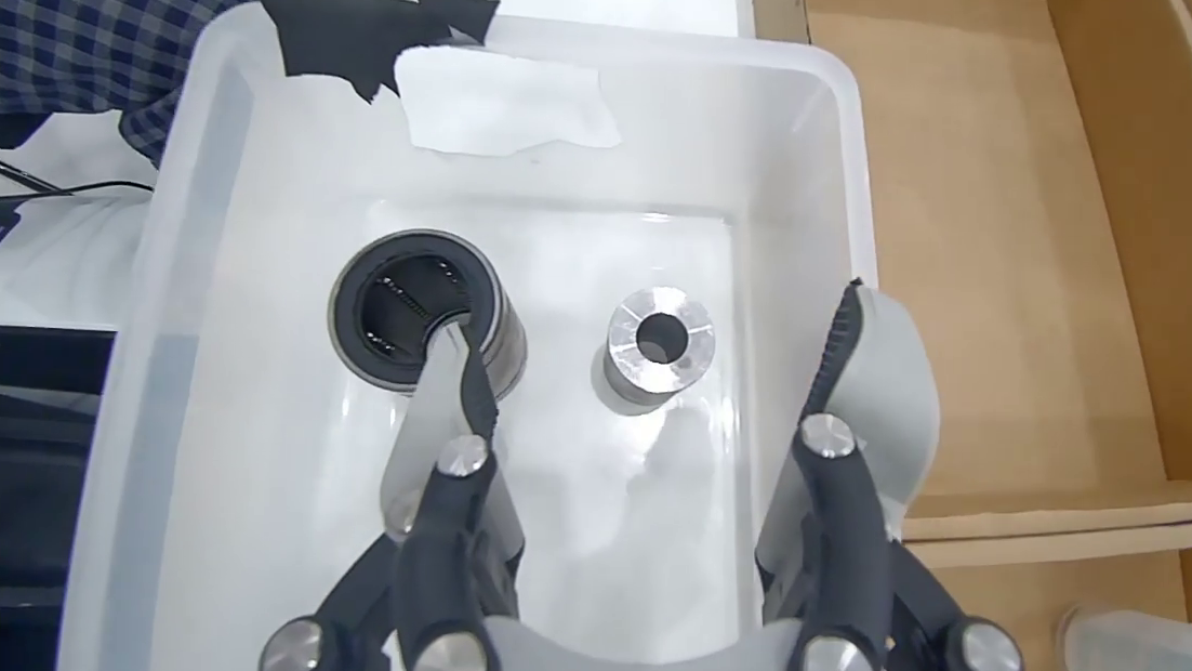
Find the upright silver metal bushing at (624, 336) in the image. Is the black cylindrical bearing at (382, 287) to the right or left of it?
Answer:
Left
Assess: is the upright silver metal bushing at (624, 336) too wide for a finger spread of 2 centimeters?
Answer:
Yes
